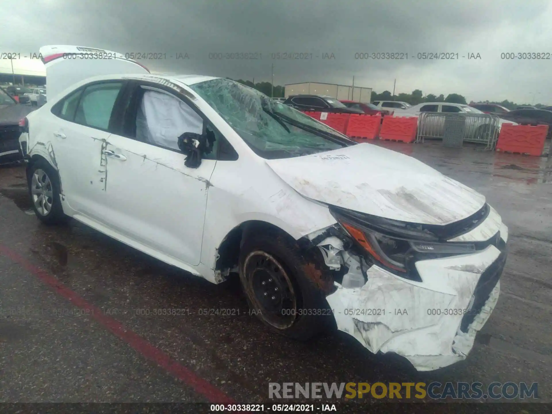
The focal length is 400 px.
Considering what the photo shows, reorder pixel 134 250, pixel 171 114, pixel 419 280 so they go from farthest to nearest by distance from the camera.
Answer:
pixel 134 250, pixel 171 114, pixel 419 280

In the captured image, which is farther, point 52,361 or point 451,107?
point 451,107

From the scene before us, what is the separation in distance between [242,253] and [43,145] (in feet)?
9.30

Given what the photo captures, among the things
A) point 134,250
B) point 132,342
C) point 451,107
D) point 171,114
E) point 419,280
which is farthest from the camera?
point 451,107

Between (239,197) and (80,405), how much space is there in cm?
149

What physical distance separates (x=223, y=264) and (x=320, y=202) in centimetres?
95

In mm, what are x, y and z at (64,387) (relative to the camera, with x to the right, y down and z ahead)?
(-1204, 1026, 2279)

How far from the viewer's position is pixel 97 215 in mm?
3758

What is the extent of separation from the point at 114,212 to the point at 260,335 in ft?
5.66

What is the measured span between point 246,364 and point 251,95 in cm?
233

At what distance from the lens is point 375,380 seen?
2.50 meters

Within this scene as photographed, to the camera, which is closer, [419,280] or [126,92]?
[419,280]

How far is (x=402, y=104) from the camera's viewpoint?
24016 mm

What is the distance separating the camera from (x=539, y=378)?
2.54 meters

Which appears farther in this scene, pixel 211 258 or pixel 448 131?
pixel 448 131

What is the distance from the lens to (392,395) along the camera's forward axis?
2.40m

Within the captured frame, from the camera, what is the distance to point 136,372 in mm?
2430

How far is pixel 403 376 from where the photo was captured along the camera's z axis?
2.54m

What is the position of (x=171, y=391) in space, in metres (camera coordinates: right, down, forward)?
(-0.60, 1.05, 2.30)

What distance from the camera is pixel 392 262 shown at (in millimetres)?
2229

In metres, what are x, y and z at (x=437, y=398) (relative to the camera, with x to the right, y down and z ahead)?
(0.96, 1.14, 2.40)

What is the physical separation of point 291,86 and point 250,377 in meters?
32.7

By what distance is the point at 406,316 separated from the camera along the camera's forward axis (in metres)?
2.14
